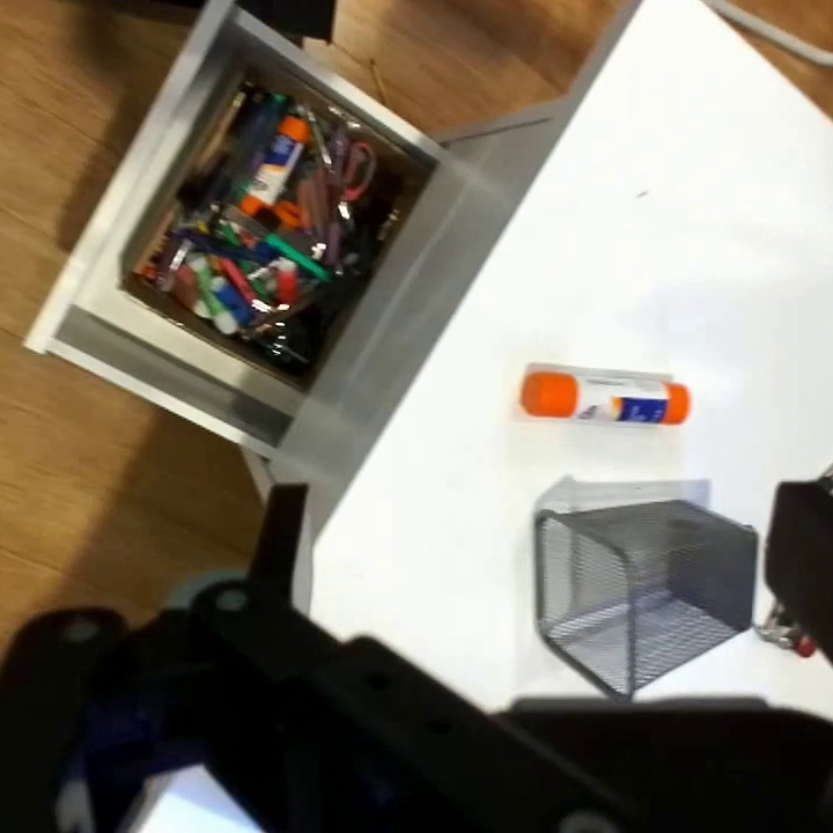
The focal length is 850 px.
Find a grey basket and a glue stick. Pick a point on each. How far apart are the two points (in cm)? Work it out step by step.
Grey basket: at (647, 565), depth: about 55.4 cm
Glue stick: at (565, 395), depth: about 50.1 cm
Offset in the image plane: about 12.7 cm
Depth offset = 55.4 - 50.1 = 5.3 cm
Total distance = sqrt(offset in the image plane^2 + depth offset^2) = sqrt(12.7^2 + 5.3^2) = 13.8 cm
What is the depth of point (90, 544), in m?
1.21
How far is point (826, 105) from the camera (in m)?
1.32
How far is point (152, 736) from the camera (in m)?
0.11
